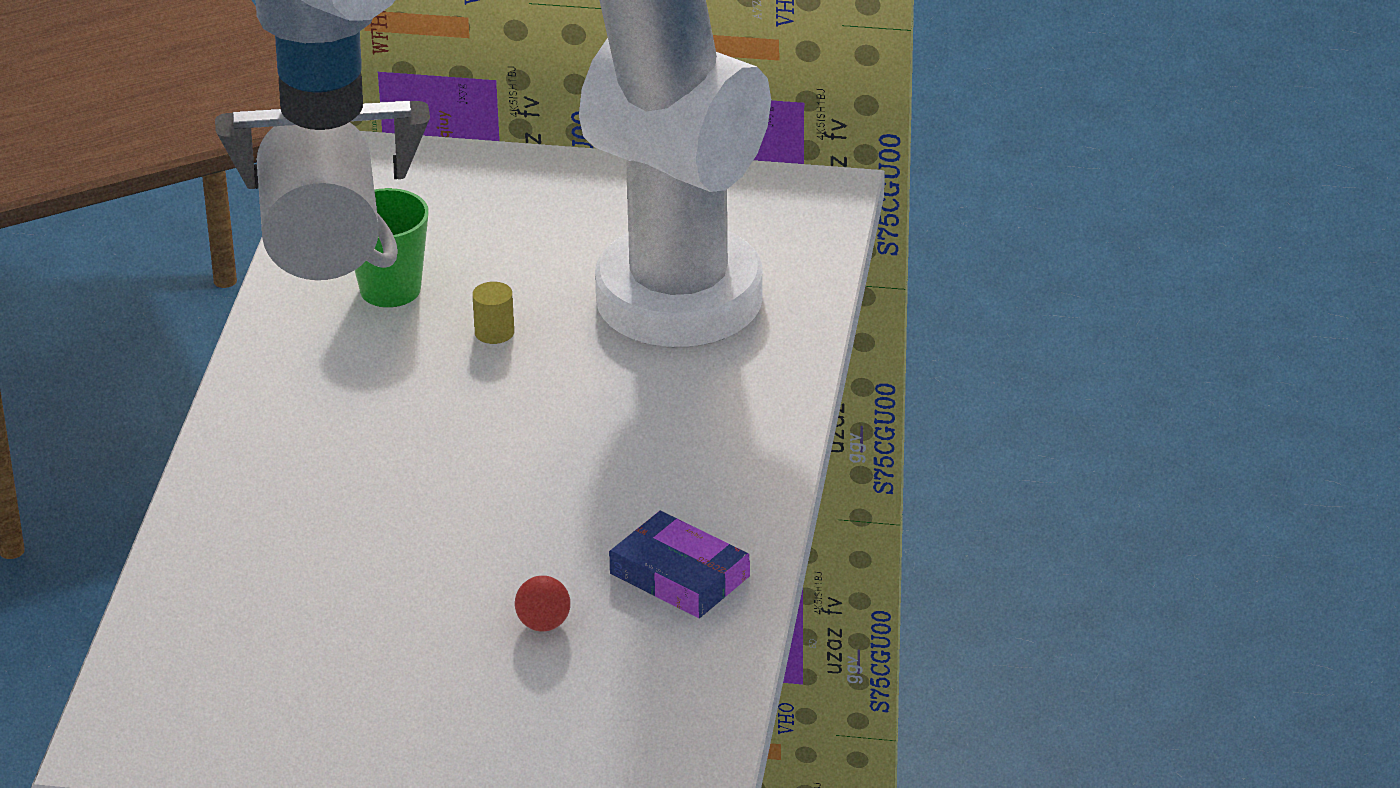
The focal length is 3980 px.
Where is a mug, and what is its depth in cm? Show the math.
Position in the image: (320, 202)
Edges: (320, 130), (332, 278)
Apparent size = sqrt((332 - 320)^2 + (278 - 130)^2) = 148 px
True size ≈ 10.3 cm
Distance = focal length * true size / apparent size = 3980 * 10.3 / 148 = 277.0 cm
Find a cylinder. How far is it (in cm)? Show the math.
Position in the image: (493, 312)
Edges: (491, 282), (495, 343)
Apparent size = sqrt((495 - 491)^2 + (343 - 282)^2) = 61 px
True size ≈ 4.9 cm
Distance = focal length * true size / apparent size = 3980 * 4.9 / 61 = 319.7 cm
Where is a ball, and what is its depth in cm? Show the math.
Position in the image: (542, 603)
Edges: (523, 584), (561, 622)
Apparent size = sqrt((561 - 523)^2 + (622 - 584)^2) = 54 px
True size ≈ 4.0 cm
Distance = focal length * true size / apparent size = 3980 * 4.0 / 54 = 294.8 cm
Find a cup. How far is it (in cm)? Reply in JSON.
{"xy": [411, 250], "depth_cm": 322.5}
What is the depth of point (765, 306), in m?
3.25
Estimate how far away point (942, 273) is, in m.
4.76
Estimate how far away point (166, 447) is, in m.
4.52
